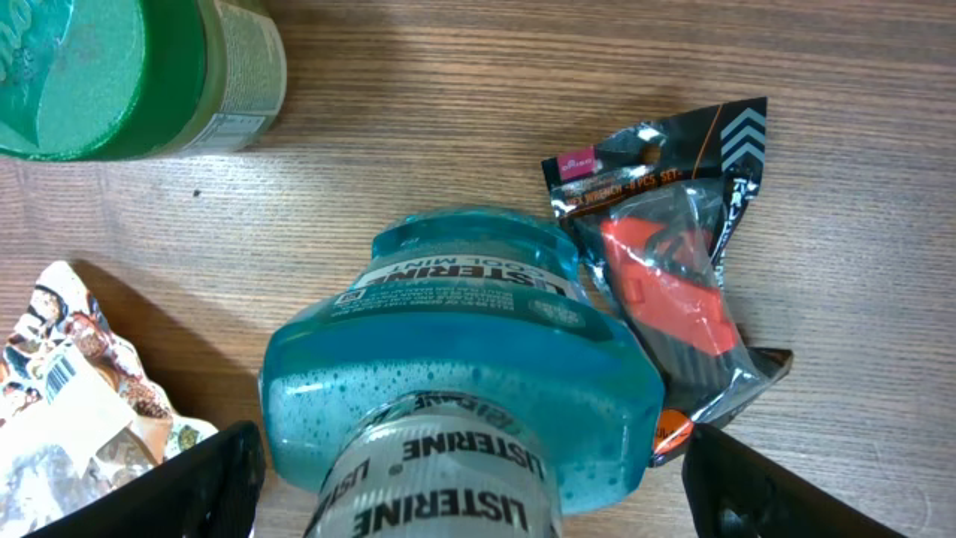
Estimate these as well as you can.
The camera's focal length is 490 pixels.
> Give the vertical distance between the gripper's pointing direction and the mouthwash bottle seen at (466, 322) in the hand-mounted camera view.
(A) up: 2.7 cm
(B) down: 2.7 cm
A
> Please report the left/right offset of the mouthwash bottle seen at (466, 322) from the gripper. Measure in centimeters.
Left: 0.1 cm
